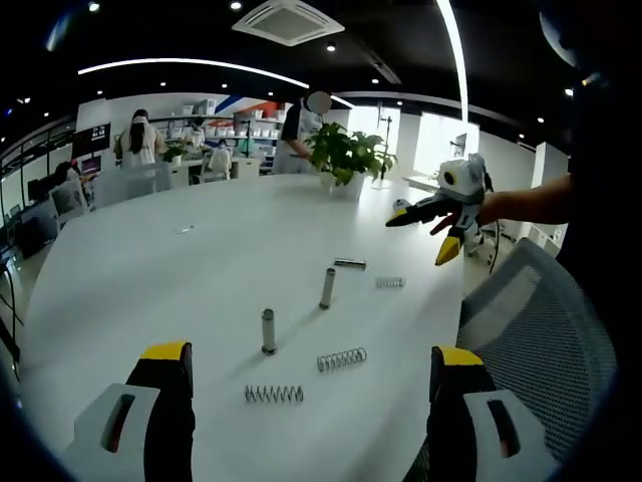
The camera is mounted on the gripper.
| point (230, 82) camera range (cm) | 360 |
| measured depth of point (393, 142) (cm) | 456 |
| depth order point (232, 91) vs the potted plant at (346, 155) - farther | point (232, 91) |
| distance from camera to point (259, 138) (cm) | 411 |
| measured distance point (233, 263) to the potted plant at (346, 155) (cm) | 66 |
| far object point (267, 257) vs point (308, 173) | point (308, 173) |
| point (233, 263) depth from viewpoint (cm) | 35 |
